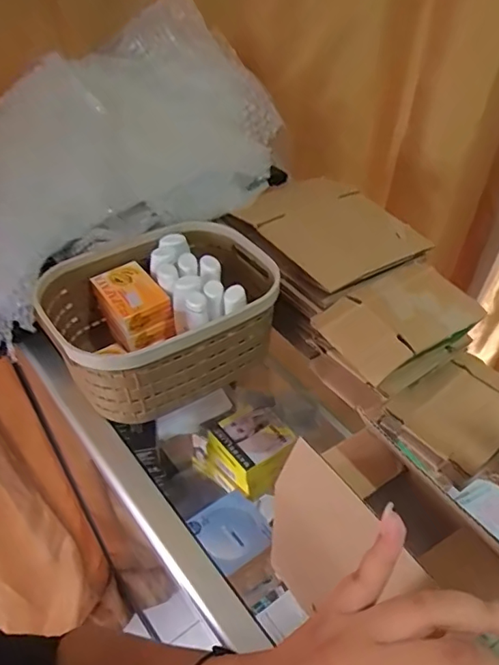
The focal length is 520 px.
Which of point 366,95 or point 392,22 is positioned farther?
point 366,95

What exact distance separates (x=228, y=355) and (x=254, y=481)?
215 mm

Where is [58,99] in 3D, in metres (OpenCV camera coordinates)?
(-0.187, -0.227, 0.567)

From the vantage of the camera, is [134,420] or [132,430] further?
[132,430]

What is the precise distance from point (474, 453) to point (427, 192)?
1.735 ft

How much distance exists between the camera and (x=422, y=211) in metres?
0.863

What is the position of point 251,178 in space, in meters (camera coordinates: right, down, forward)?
(0.005, -0.177, 0.641)

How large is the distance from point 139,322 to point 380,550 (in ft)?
1.164

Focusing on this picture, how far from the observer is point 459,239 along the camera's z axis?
0.927m

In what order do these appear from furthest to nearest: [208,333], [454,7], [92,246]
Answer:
1. [454,7]
2. [92,246]
3. [208,333]

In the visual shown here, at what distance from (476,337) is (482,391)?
98.9 cm

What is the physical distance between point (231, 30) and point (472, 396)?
550 mm

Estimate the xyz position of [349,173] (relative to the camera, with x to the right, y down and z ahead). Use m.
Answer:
(0.182, -0.280, 0.967)

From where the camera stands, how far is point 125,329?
512mm

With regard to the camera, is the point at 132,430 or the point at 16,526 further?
the point at 16,526

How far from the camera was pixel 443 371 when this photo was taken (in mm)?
485

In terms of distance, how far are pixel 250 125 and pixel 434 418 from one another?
0.430 meters

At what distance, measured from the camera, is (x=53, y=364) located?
2.007ft

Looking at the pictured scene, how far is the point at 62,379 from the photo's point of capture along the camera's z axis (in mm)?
623

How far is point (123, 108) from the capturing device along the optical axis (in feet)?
2.138

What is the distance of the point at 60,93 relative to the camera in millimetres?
568

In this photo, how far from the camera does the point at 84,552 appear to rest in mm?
1130

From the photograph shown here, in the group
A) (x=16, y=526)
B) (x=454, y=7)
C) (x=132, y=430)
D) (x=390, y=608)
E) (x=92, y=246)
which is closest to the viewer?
(x=390, y=608)
